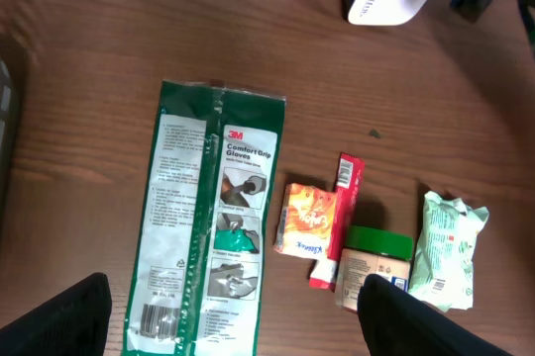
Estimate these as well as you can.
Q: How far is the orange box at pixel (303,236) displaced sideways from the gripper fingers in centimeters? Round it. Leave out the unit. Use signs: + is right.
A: 7
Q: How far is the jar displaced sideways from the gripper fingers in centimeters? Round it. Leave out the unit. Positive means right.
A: 14
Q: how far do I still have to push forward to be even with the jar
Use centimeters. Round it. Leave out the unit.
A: 18
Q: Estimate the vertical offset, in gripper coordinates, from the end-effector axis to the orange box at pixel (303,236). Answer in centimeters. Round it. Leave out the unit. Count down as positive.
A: 13
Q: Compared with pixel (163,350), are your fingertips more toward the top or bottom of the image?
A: top
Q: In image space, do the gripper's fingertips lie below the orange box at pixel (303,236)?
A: yes
